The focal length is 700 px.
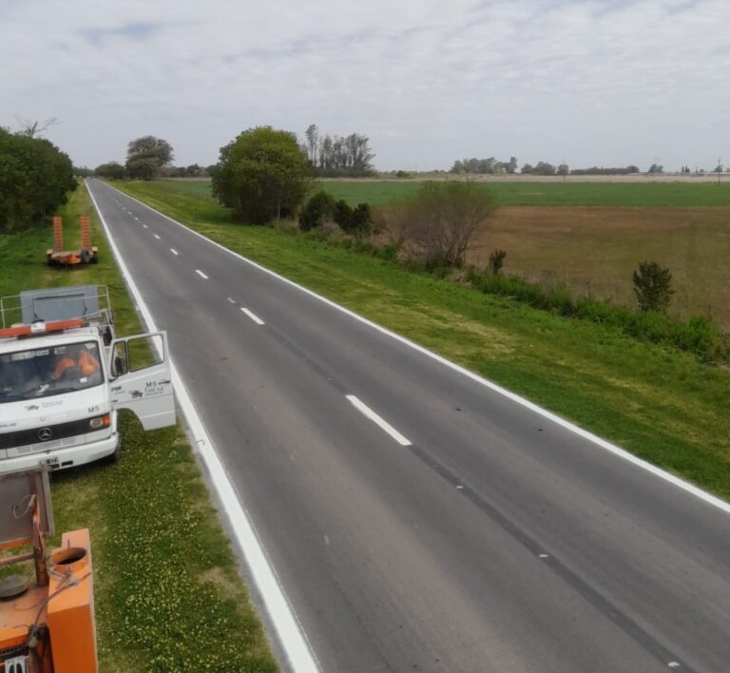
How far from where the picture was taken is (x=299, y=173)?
46688mm

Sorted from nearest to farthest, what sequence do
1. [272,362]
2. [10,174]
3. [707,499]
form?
1. [707,499]
2. [272,362]
3. [10,174]

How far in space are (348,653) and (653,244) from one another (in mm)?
45886

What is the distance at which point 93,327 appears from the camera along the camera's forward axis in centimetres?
1056

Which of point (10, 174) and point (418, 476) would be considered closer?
point (418, 476)

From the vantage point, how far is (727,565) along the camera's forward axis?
7.44 m

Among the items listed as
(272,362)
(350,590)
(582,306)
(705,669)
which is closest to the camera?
(705,669)

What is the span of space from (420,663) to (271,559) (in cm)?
222

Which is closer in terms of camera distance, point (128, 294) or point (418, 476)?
point (418, 476)

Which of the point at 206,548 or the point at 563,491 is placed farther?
the point at 563,491

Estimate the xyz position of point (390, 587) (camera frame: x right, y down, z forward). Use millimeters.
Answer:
(253, 2524, 6984)

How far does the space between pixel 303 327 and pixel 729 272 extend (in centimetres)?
2449

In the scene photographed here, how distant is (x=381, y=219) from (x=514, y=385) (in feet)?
85.5

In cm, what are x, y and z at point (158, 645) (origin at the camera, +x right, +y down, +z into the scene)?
(-181, 272, 611)

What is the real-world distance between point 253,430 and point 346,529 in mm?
3557

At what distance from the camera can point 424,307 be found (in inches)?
854

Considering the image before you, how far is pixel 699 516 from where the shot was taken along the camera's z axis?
335 inches

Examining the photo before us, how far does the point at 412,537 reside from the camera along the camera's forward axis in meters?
7.96

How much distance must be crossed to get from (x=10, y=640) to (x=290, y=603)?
2.91 metres

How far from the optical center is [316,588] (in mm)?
6996

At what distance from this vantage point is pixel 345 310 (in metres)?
20.6

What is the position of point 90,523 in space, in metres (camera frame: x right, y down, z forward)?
(-3.29, 2.24, 8.34)

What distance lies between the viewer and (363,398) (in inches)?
501
